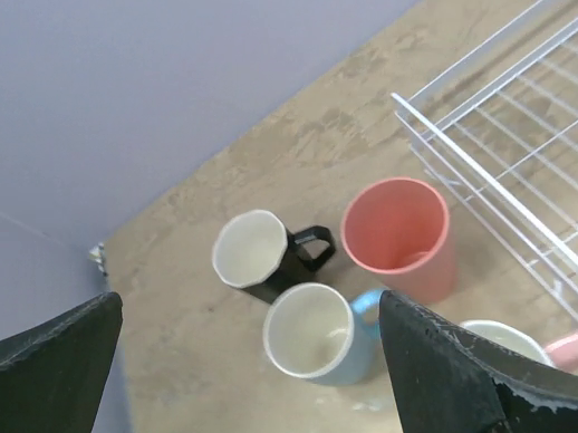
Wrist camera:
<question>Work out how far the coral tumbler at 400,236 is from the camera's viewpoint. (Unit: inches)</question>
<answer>16.5 inches</answer>
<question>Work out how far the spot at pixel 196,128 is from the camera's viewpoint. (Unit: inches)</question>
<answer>26.2 inches</answer>
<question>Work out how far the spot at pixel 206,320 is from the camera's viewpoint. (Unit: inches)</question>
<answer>21.6 inches</answer>
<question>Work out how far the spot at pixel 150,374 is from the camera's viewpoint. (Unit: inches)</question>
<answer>21.7 inches</answer>
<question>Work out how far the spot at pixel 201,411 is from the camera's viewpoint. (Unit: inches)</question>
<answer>19.4 inches</answer>
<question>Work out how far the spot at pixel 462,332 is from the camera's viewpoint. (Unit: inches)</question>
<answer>4.1 inches</answer>
